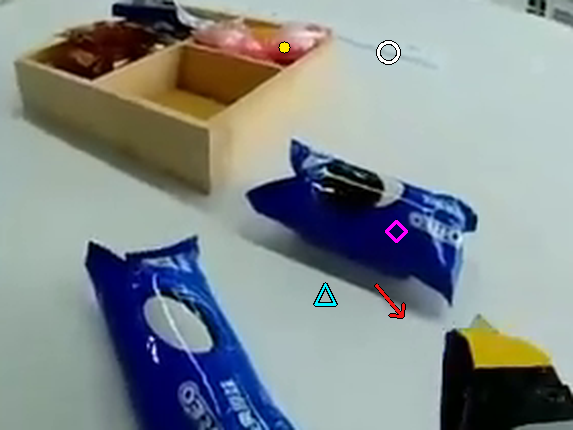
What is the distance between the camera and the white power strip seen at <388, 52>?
0.478 m.

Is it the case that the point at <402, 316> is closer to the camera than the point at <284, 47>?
Yes.

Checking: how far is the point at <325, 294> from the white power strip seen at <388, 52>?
0.369 m.

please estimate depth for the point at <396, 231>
0.197 m.

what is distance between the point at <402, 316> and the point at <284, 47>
0.228 m.

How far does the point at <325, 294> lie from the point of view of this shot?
0.208 m.

